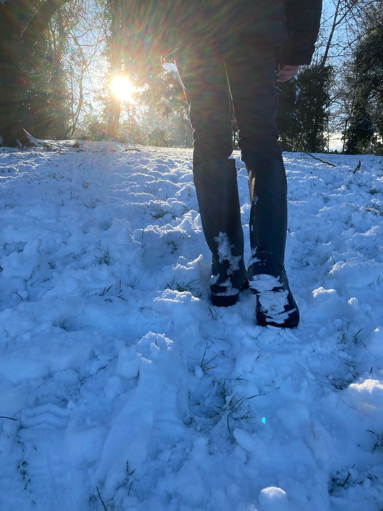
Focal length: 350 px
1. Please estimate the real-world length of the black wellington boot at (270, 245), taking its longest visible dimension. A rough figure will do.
40 cm.
